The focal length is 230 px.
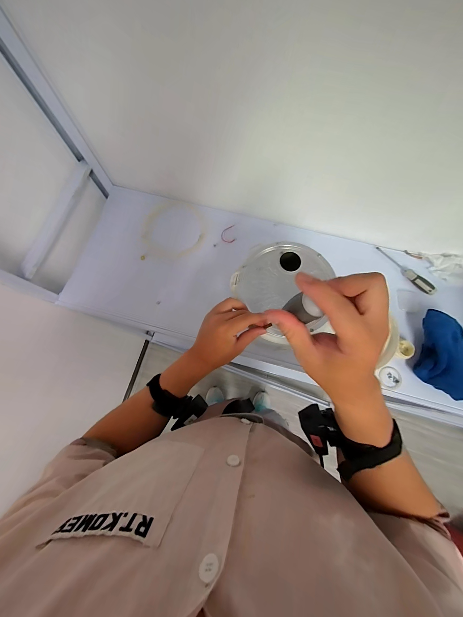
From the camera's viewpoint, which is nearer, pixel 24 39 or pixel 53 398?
pixel 24 39

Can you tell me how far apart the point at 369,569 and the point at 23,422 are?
35.14 inches

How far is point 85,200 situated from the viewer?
0.685m

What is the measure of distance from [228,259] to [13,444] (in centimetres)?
81.8

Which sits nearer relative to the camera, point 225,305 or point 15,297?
point 225,305

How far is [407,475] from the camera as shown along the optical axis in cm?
29.4

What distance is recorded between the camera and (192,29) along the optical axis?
506 mm

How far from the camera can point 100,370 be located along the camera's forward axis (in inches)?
32.90

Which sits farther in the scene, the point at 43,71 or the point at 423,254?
the point at 423,254

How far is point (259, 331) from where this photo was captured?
398 millimetres

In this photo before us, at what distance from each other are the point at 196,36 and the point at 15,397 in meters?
1.028

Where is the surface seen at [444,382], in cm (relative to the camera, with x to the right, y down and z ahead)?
(49.2, 17.2, 53.7)

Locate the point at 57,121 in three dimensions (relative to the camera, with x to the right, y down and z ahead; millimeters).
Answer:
(-397, -426, 529)

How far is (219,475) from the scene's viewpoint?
0.250m

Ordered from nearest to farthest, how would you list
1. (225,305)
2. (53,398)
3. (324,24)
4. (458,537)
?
1. (225,305)
2. (324,24)
3. (53,398)
4. (458,537)

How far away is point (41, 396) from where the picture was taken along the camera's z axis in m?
0.724

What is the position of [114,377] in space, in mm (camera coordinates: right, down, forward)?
(-439, 257, 873)

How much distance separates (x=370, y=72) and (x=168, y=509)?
0.908 m

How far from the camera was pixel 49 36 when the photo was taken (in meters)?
0.433

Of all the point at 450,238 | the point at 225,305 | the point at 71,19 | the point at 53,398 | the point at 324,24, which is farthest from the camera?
the point at 53,398

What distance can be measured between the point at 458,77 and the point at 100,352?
1.196 m

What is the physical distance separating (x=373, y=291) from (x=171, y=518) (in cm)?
25.4

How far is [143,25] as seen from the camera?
0.479 meters
